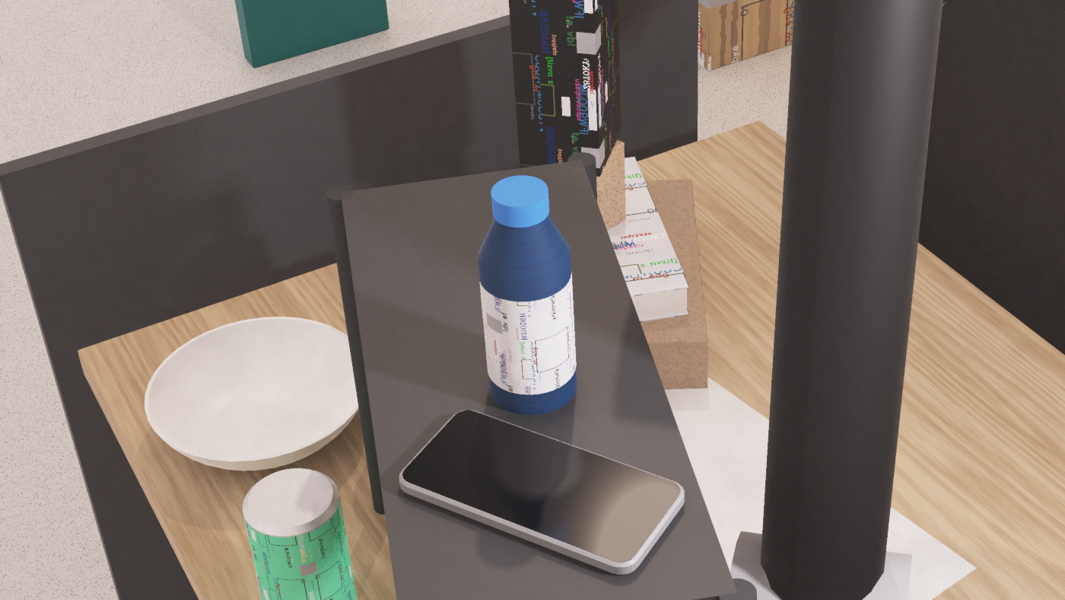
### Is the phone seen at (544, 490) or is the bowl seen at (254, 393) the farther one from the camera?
The bowl.

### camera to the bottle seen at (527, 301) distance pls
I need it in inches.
Roughly 35.4 inches.

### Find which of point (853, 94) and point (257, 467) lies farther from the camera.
Point (257, 467).

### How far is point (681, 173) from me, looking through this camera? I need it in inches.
Roughly 65.8 inches.

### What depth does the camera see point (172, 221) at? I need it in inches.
Roughly 64.3 inches.

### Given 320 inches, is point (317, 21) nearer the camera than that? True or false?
True.

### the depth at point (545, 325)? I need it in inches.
Roughly 35.9 inches.

